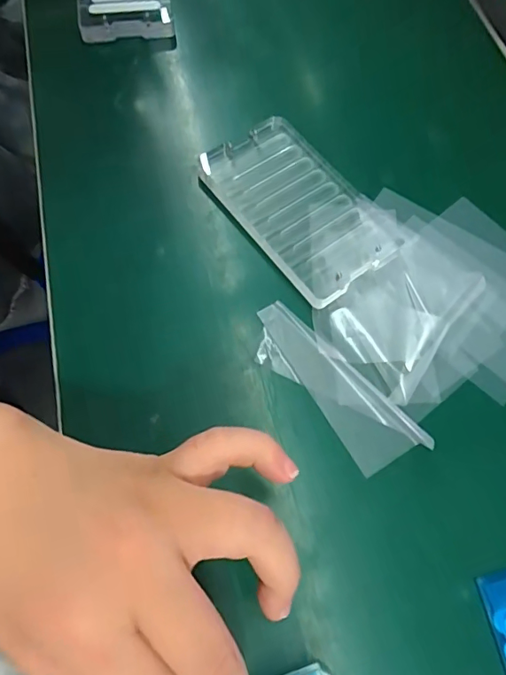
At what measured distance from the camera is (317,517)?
239mm

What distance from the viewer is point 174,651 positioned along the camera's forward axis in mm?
161

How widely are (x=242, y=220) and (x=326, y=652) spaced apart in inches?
8.72

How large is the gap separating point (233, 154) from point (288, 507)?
0.21m

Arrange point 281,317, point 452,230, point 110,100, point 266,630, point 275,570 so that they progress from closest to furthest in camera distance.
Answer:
point 275,570 < point 266,630 < point 281,317 < point 452,230 < point 110,100

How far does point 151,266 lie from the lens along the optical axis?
30.1cm

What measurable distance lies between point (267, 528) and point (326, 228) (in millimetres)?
181

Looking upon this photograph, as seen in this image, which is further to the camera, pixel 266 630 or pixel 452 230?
pixel 452 230

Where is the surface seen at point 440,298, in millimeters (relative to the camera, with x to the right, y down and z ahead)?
(107, -23, 281)

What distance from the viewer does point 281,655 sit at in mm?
215

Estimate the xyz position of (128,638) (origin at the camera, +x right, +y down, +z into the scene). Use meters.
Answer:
(-0.038, 0.092, 0.156)

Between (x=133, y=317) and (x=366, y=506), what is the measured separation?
0.16 meters

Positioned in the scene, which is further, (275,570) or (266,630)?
(266,630)

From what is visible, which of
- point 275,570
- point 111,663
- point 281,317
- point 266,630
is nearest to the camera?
point 111,663

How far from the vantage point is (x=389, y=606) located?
0.23 m

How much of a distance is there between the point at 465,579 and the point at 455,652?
30mm

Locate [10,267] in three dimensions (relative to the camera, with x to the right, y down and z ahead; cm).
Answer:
(-29.1, -8.4, 59.8)

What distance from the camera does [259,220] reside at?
0.956ft

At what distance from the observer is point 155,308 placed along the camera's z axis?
288mm

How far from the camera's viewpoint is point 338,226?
29.3cm

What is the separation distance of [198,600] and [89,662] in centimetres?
3.6

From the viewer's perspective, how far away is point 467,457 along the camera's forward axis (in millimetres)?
254

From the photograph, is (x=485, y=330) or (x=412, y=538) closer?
(x=412, y=538)
